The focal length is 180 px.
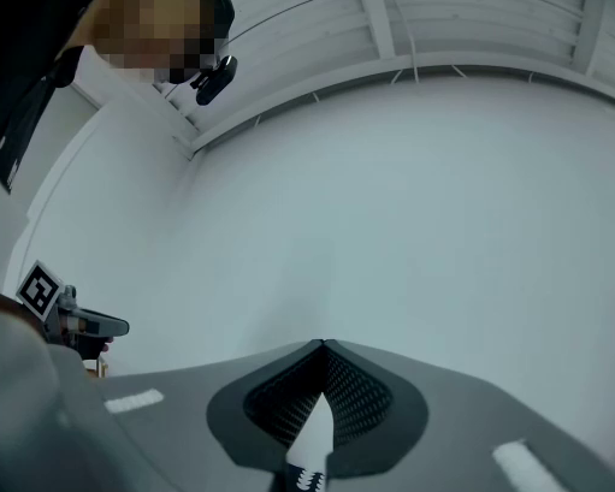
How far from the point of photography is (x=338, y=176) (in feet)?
2.65

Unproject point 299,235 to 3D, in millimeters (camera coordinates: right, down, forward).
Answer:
(-36, -46, 770)

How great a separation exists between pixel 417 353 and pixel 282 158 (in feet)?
3.83

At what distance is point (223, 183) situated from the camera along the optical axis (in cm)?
127.0

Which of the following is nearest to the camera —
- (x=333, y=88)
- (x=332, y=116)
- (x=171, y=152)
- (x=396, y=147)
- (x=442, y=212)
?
(x=442, y=212)

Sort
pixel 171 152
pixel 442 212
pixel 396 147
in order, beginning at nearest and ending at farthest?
pixel 442 212 < pixel 396 147 < pixel 171 152

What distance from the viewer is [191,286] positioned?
956mm

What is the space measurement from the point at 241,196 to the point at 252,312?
699 millimetres

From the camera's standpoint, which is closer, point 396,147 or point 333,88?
point 396,147

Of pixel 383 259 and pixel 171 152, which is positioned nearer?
pixel 383 259

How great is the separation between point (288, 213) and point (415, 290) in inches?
24.57

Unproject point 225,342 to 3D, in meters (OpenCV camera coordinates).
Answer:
(-0.366, 0.415, 0.714)

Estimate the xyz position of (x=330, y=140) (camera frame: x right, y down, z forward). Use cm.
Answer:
(12.0, -60.4, 95.3)

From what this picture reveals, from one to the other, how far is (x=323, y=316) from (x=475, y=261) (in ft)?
1.75

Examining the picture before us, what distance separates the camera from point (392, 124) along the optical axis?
0.81m

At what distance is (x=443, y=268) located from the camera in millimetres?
472

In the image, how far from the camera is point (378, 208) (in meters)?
0.66

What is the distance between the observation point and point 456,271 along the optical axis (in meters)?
0.45

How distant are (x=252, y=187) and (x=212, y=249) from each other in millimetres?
435

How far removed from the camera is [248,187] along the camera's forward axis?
1.09 meters

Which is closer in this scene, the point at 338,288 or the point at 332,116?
the point at 338,288

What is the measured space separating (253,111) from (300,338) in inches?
66.06

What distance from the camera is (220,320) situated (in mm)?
771
